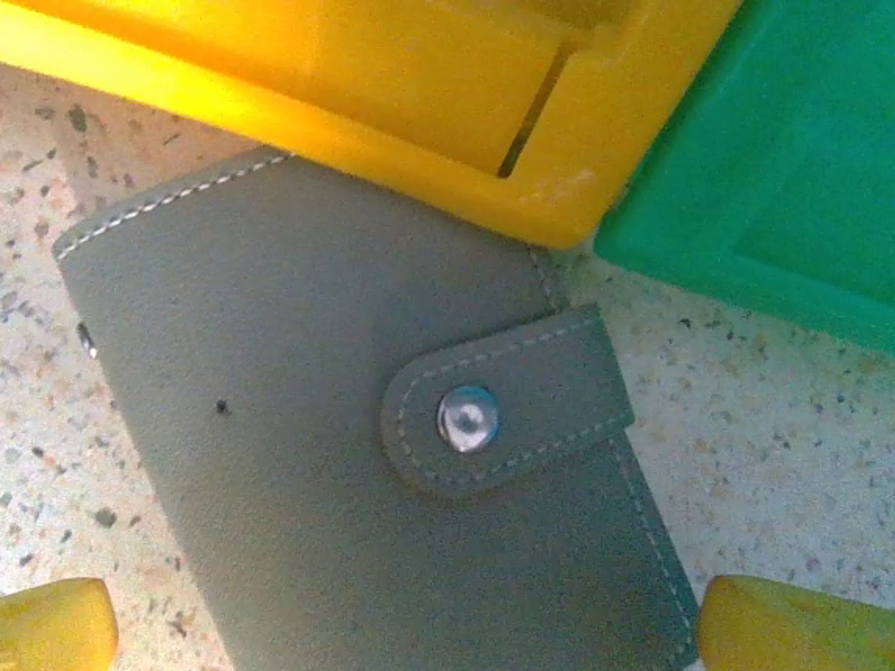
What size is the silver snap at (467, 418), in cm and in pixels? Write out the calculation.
Physical size ~ 1.0 cm
Opposite edges: (467, 385), (467, 452)
Size in pixels = 452 - 385 = 67 px
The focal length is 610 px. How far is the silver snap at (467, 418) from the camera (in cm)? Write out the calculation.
Distance = focal length * physical size / size in pixels = 610 * 1.0 / 67 = 9.1 cm
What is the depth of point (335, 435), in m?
0.096
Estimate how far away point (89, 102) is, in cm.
11.3
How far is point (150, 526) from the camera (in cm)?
11.3
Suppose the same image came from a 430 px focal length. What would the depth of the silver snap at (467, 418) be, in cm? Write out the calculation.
Distance = focal length * physical size / size in pixels = 430 * 1.0 / 67 = 6.4 cm
